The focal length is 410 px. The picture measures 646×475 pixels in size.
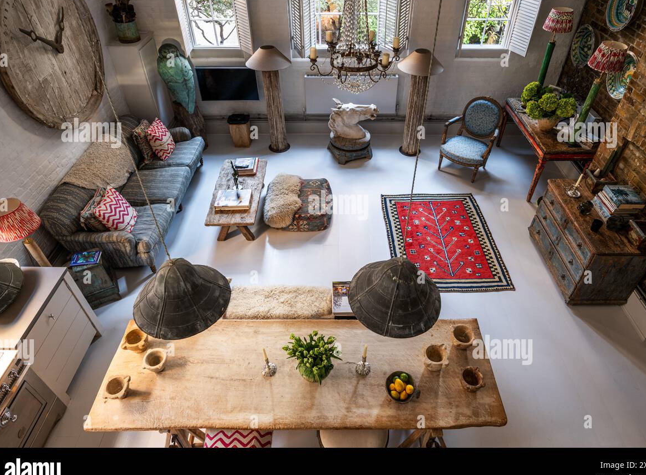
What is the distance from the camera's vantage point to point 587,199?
4475 millimetres

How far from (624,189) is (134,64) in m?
6.40

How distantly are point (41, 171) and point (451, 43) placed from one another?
5807mm

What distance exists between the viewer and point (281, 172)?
638 centimetres

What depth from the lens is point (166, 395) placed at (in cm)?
297

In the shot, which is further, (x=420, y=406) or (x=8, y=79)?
(x=8, y=79)

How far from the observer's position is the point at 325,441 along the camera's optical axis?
10.1 feet

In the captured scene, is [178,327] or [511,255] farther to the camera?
[511,255]

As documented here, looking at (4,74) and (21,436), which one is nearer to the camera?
(21,436)

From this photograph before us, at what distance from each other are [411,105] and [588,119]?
243 cm

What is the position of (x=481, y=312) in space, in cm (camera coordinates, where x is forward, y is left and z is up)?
(438, -170, -80)

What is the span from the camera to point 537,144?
17.4 ft

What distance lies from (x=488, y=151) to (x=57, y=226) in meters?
5.53

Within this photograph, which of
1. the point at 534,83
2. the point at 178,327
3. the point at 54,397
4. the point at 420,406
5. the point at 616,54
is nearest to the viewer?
the point at 178,327

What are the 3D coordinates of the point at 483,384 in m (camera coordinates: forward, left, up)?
(2.88, -1.13, -1.04)

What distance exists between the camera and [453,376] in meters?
3.02

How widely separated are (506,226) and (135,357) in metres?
4.58

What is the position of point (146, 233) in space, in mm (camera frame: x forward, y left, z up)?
(4699, 1974, 43)

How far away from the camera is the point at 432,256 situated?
501cm

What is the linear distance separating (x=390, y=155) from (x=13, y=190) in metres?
4.99

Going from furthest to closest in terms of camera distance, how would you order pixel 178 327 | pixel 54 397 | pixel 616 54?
pixel 616 54 → pixel 54 397 → pixel 178 327

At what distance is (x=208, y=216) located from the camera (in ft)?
16.8

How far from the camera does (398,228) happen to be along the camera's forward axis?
5387 millimetres
